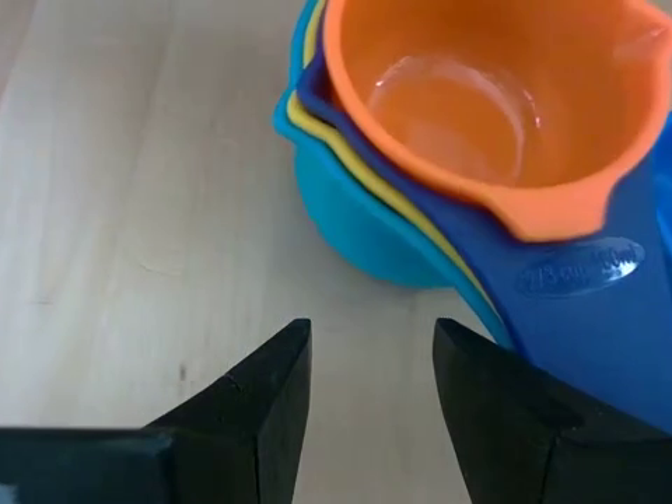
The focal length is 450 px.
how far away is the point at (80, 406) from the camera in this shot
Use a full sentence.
In camera coordinates, the point at (80, 406) has a depth of 121mm.

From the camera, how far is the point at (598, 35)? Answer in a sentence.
The camera's distance to the point at (598, 35) comes out to 96mm.

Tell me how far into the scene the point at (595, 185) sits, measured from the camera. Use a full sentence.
The range from the camera to the point at (595, 185) is 81mm.

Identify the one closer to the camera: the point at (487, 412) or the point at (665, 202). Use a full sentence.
In the depth comparison of the point at (487, 412) and the point at (665, 202), the closer one is the point at (487, 412).

